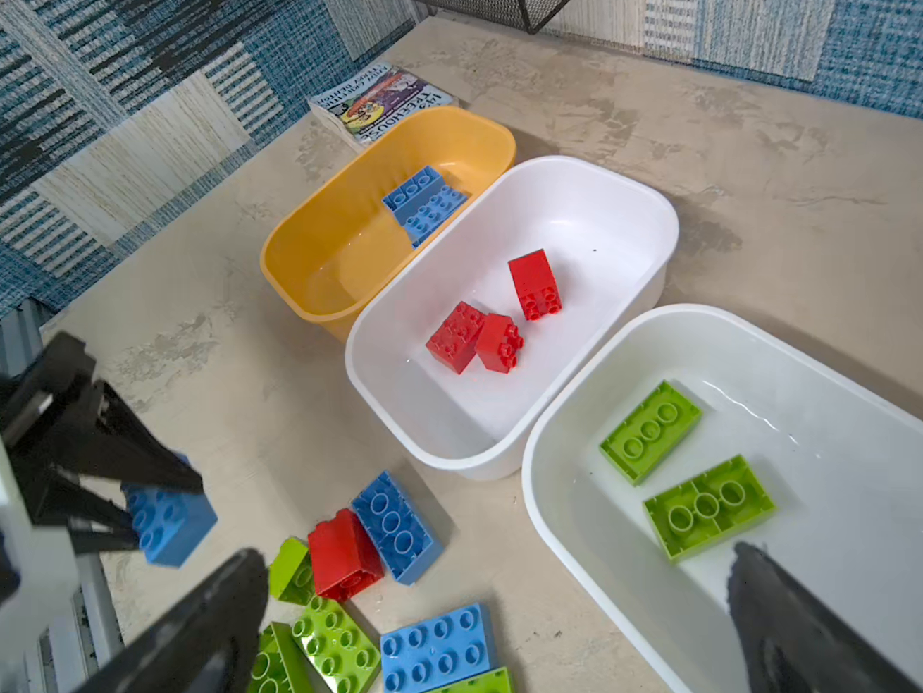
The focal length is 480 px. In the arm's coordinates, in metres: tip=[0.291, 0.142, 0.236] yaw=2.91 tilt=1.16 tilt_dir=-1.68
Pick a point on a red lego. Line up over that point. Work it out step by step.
Red lego: at (347, 568)
Spot straight below the gripper: (598, 666)
Gap right in the picture ≈ -0.147 m
Gap up in the picture ≈ 0.050 m
Picture right, in the arm's axes = (cos(yaw), sin(yaw)) = (cos(2.91), sin(2.91)) = (-0.973, 0.230)
Picture up, in the arm's axes = (-sin(yaw), cos(yaw)) = (-0.230, -0.973)
Move = gap right × picture right + gap up × picture up = -0.147 × (-0.973, 0.230) + 0.050 × (-0.230, -0.973) = (0.132, -0.082) m
New position = tip + move = (0.291, 0.142) + (0.132, -0.082) = (0.423, 0.060) m
Distance to move = √(0.132² + (-0.082)²) = 0.155 m
Lined up to begin with (within 0.02 m)? 0.155 ≥ 0.02, so no
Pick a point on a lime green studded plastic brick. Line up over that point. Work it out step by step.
Lime green studded plastic brick: at (700, 512)
Spot straight below the gripper: (598, 666)
Gap right in the picture ≈ 0.068 m
Gap up in the picture ≈ 0.063 m
Picture right, in the arm's axes = (cos(yaw), sin(yaw)) = (cos(2.91), sin(2.91)) = (-0.973, 0.230)
Picture up, in the arm's axes = (-sin(yaw), cos(yaw)) = (-0.230, -0.973)
Move = gap right × picture right + gap up × picture up = 0.068 × (-0.973, 0.230) + 0.063 × (-0.230, -0.973) = (-0.081, -0.046) m
New position = tip + move = (0.291, 0.142) + (-0.081, -0.046) = (0.210, 0.096) m
Distance to move = √((-0.081)² + (-0.046)²) = 0.093 m
Lined up to begin with (within 0.02 m)? 0.093 ≥ 0.02, so no
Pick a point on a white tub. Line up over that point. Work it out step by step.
White tub: at (559, 204)
Spot straight below the gripper: (598, 666)
Gap right in the picture ≈ 0.012 m, ignoring height (the point only appears left of the landing spot because of the viewpoint)
Gap up in the picture ≈ 0.318 m
Picture right, in the arm's axes = (cos(yaw), sin(yaw)) = (cos(2.91), sin(2.91)) = (-0.973, 0.230)
Picture up, in the arm's axes = (-sin(yaw), cos(yaw)) = (-0.230, -0.973)
Move = gap right × picture right + gap up × picture up = 0.012 × (-0.973, 0.230) + 0.318 × (-0.230, -0.973) = (-0.085, -0.307) m
New position = tip + move = (0.291, 0.142) + (-0.085, -0.307) = (0.206, -0.165) m
Distance to move = √((-0.085)² + (-0.307)²) = 0.319 m
Lined up to begin with (within 0.02 m)? 0.319 ≥ 0.02, so no
